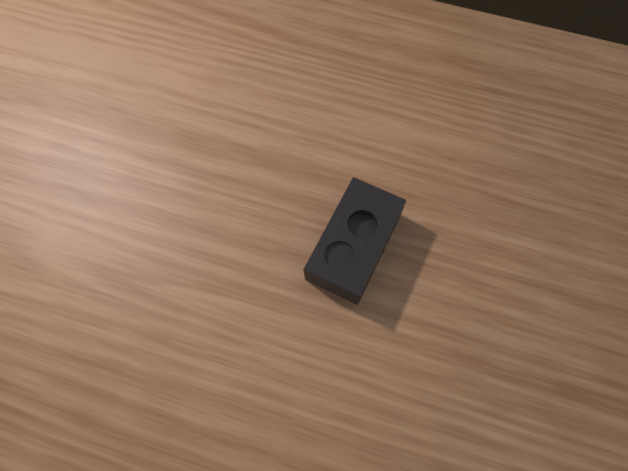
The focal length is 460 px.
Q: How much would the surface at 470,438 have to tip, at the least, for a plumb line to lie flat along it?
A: 90 deg
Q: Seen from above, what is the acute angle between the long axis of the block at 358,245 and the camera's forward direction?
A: 32 deg
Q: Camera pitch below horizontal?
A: 69 deg
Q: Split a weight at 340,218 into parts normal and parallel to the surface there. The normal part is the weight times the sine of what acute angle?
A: 90 deg
